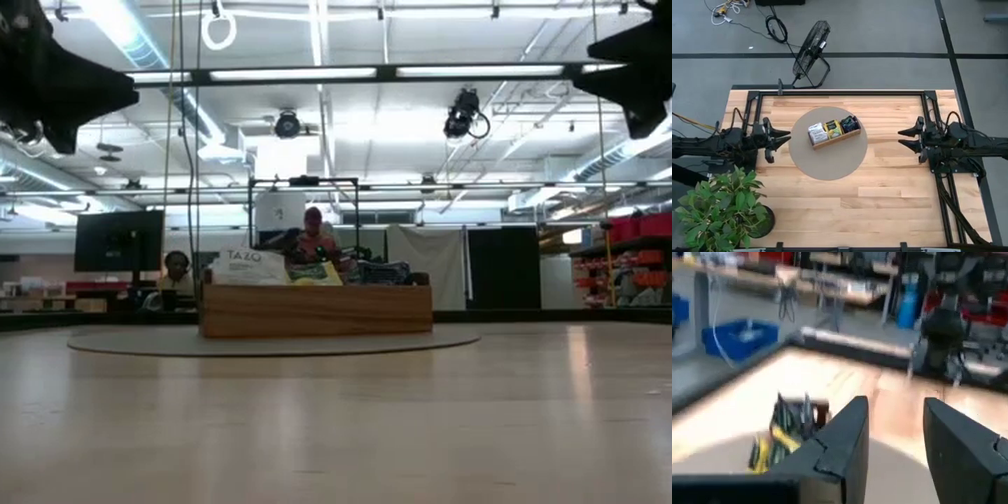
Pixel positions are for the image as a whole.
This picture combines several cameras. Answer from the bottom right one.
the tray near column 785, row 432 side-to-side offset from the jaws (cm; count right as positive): -10.6
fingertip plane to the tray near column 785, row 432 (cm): 22.5
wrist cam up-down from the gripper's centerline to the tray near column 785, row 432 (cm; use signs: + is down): 15.3
